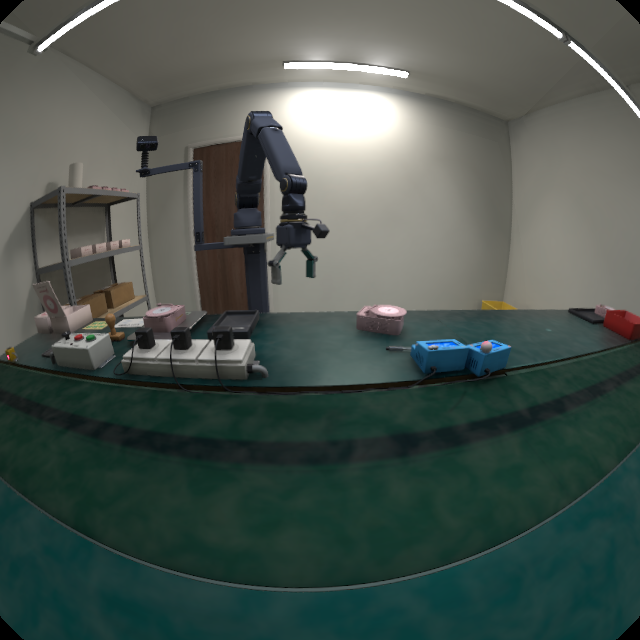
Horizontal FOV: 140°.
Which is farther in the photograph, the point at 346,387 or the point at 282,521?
the point at 346,387

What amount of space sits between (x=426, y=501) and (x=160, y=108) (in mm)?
3669

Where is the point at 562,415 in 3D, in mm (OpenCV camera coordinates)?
(411, 162, 289)

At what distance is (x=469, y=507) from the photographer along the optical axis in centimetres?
19.5

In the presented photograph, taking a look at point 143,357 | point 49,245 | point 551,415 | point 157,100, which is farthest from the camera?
point 157,100

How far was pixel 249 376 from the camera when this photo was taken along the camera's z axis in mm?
445

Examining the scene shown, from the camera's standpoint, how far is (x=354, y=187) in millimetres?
2417

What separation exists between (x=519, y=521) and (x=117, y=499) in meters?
0.438

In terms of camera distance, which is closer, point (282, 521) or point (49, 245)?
point (282, 521)

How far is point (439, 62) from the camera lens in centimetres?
135.4

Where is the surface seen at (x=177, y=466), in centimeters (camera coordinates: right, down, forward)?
(-17.3, 17.8, 25.2)

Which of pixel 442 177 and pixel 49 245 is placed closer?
pixel 49 245

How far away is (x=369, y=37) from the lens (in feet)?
3.867

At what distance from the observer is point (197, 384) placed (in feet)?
1.354

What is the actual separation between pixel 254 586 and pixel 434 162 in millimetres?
3206

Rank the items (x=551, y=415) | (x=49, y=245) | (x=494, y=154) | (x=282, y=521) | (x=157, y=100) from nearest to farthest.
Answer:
(x=282, y=521), (x=551, y=415), (x=49, y=245), (x=157, y=100), (x=494, y=154)

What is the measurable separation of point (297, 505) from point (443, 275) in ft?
9.893

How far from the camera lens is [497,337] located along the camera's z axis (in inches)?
23.02

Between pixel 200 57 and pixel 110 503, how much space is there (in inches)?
110.71

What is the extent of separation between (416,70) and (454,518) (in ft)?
9.940

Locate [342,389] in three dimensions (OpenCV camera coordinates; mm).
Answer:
(37, 116, 427)

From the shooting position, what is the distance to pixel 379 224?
2.558 m

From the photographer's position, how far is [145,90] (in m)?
1.509
